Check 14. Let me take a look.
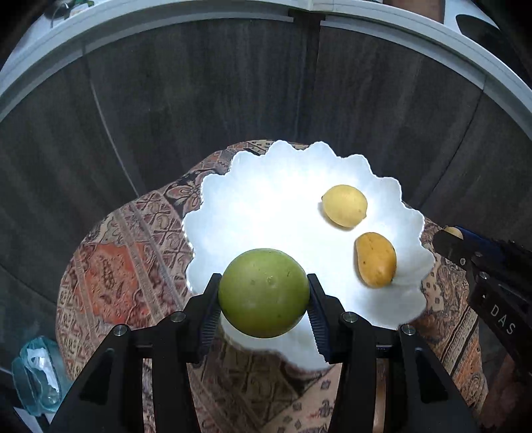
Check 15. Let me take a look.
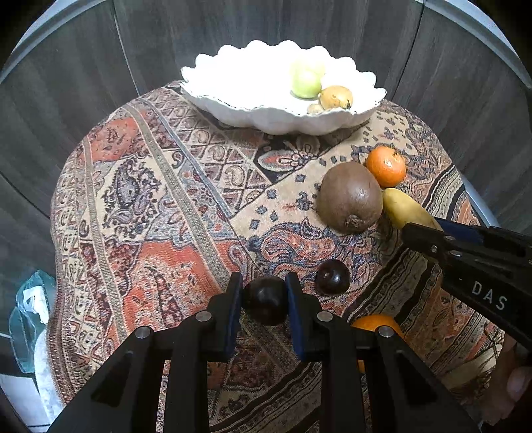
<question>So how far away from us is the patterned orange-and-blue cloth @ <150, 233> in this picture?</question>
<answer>16.9 centimetres</answer>
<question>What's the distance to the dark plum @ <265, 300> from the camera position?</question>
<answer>10.4 centimetres</answer>
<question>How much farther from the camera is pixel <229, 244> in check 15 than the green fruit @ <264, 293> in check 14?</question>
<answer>8.1 centimetres</answer>
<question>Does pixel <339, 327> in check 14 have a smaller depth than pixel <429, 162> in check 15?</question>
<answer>Yes</answer>
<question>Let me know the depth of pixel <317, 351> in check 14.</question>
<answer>14.8 centimetres</answer>
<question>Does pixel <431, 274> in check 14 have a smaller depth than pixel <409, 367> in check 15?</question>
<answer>No</answer>
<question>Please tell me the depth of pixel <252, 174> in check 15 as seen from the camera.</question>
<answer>20.2 centimetres</answer>
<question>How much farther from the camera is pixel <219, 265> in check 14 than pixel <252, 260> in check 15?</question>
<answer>4.2 centimetres</answer>
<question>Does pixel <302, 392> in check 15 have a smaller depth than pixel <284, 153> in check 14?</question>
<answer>Yes</answer>
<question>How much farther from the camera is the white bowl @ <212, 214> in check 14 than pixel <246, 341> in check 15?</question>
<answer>9.6 centimetres</answer>
